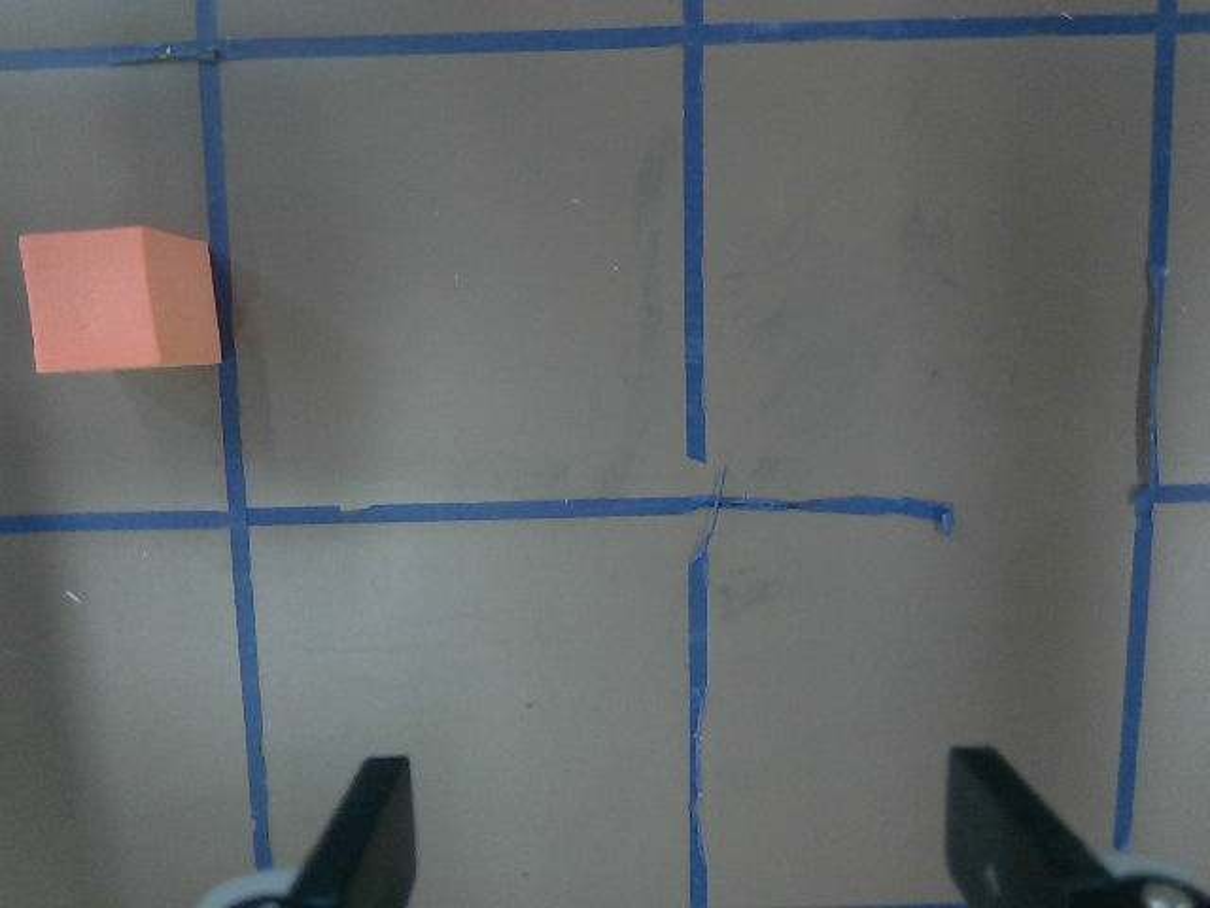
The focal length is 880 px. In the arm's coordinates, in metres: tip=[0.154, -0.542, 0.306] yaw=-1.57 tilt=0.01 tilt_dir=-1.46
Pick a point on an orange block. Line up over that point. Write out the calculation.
Orange block: at (123, 294)
Going straight down, the gripper lands at: (628, 507)
Error right in the picture ≈ -0.228 m
Error up in the picture ≈ 0.112 m
Picture right, in the arm's axes = (cos(yaw), sin(yaw)) = (cos(-1.57), sin(-1.57)) = (0.001, -1.000)
Picture up, in the arm's axes = (-sin(yaw), cos(yaw)) = (1.000, 0.001)
Move = error right × picture right + error up × picture up = -0.228 × (0.001, -1.000) + 0.112 × (1.000, 0.001) = (0.112, 0.228) m
Target = tip + move = (0.154, -0.542) + (0.112, 0.228) = (0.266, -0.314) m
Distance to move = √(0.112² + 0.228²) = 0.254 m
Lined up before the move (within 0.02 m)? 0.254 ≥ 0.02, so no
